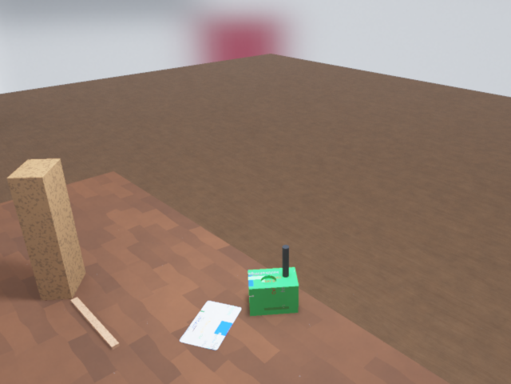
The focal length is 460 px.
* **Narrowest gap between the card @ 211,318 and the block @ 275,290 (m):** 0.012 m
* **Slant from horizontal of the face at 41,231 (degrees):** 90 degrees
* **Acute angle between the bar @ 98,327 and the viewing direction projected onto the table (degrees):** 40 degrees
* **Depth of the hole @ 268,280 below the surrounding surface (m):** 0.006 m
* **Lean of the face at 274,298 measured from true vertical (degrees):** 0 degrees
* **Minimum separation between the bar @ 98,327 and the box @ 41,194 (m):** 0.007 m
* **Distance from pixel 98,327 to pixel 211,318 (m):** 0.150 m
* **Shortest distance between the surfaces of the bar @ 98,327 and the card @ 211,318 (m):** 0.076 m
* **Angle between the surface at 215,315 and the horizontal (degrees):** 0 degrees
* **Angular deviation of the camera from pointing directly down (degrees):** 64 degrees
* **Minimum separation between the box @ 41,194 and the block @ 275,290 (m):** 0.260 m
